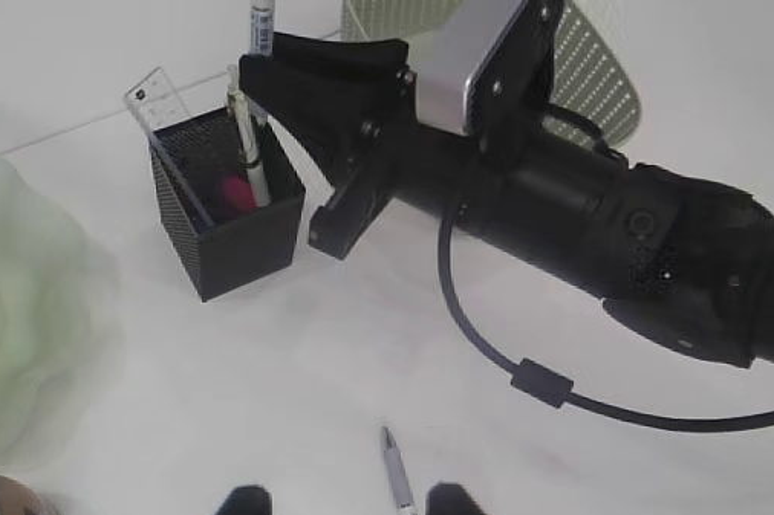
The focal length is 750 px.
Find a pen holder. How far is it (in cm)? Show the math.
Position in the image: (228, 252)
Opposite edges: (194, 117), (264, 276)
Apparent size = √((264 − 194)² + (276 − 117)²) = 174 px
Real size ≈ 12.0 cm
Depth = focal length × real size ÷ apparent size = 750 × 12.0 ÷ 174 = 51.7 cm
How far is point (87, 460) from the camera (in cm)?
48.6
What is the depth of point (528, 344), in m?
0.558
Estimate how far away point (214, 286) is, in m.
0.514
